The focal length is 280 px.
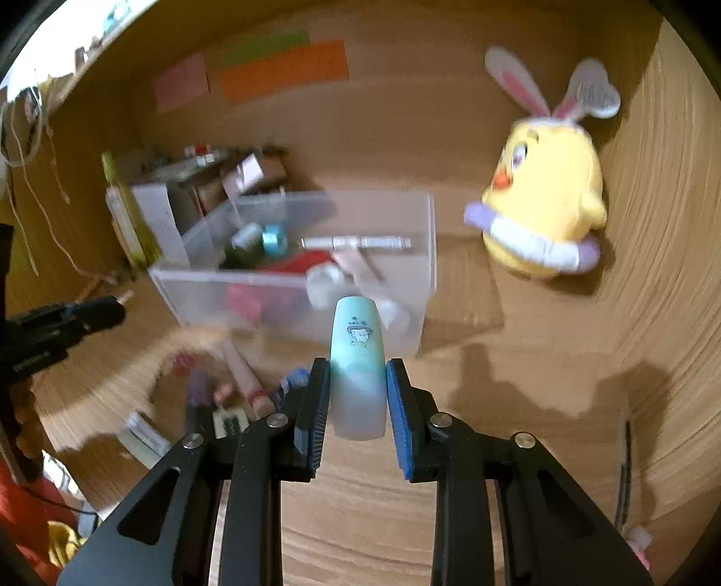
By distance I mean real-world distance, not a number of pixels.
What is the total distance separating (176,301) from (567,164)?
1.303 feet

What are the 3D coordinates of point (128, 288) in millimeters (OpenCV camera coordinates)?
(-377, -18, 349)

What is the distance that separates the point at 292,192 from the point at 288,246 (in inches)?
5.16

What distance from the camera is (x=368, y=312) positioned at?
139 millimetres

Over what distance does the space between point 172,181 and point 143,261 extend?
0.164m

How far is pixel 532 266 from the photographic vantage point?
0.764 ft

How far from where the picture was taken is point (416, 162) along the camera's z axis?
34.9 centimetres

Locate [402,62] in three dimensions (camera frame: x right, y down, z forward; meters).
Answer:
(0.061, -0.303, 0.256)

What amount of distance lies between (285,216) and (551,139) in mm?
313

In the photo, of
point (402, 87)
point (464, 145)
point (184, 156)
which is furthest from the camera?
point (184, 156)

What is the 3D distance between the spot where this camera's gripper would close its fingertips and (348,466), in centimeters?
7.7

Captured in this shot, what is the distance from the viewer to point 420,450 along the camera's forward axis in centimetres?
6.7

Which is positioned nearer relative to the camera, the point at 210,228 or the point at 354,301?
the point at 354,301

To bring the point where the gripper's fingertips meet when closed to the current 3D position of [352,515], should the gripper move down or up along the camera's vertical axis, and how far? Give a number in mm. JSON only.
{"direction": "down", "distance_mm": 94}

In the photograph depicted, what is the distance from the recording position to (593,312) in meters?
0.224

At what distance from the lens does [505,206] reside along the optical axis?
231 mm

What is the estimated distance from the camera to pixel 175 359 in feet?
0.766

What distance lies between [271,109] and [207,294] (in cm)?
30.5

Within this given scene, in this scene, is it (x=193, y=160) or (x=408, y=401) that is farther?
(x=193, y=160)

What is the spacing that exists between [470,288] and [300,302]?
17.6 cm

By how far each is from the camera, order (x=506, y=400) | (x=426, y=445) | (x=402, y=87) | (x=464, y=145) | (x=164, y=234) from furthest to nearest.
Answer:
1. (x=164, y=234)
2. (x=464, y=145)
3. (x=402, y=87)
4. (x=506, y=400)
5. (x=426, y=445)

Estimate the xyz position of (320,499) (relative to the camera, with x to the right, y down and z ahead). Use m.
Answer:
(-0.022, 0.125, 0.141)

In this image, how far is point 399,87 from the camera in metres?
0.282

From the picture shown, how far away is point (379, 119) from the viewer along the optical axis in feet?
1.049

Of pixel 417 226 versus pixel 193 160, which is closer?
pixel 417 226

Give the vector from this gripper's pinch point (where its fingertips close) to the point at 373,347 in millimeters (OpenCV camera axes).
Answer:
(7, -15, -6)

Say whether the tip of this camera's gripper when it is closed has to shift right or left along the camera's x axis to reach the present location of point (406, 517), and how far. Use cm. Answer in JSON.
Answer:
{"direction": "right", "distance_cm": 3.0}
